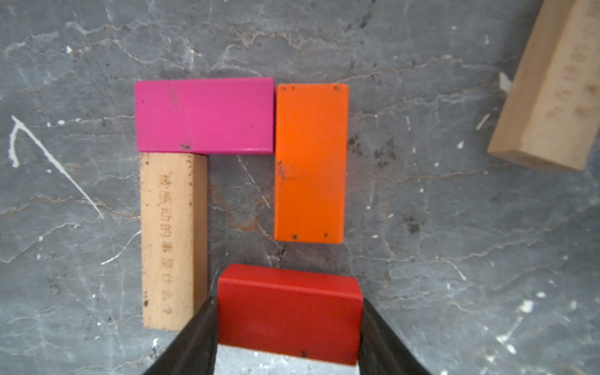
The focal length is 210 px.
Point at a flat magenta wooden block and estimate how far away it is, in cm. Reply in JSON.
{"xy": [205, 115], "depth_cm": 8.8}
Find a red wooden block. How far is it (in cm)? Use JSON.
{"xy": [288, 322], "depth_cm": 8.6}
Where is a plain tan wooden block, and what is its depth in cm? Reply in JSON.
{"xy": [174, 237], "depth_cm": 9.2}
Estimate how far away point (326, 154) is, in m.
0.085
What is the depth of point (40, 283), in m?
0.116
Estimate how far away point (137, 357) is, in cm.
11.4
